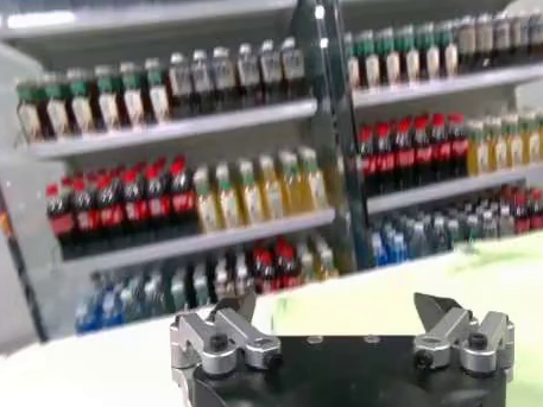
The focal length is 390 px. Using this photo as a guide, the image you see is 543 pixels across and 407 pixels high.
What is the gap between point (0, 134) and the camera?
45.16 inches

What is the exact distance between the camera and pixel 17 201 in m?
1.175

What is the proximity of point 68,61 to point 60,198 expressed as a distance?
402 mm

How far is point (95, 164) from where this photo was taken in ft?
3.802

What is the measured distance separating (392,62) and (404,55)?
0.045m

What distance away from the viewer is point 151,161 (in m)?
1.154

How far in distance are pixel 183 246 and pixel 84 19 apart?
568 millimetres

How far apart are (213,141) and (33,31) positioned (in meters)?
0.488

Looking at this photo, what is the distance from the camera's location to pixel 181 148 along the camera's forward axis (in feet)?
3.877

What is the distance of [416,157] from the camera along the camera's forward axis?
41.26 inches

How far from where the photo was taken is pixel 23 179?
1.190m

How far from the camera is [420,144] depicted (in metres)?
1.042

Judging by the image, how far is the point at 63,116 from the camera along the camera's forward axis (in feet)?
3.159

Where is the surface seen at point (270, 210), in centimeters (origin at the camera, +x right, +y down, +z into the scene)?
(0.0, 1.9, 105.9)

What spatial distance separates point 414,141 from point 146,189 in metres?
0.719

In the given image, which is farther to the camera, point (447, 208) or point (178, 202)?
point (447, 208)

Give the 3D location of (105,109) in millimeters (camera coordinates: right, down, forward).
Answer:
(-390, -222, 971)

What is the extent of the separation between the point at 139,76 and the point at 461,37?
0.844 metres

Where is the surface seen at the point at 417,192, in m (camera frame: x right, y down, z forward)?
(0.401, -0.029, 1.038)
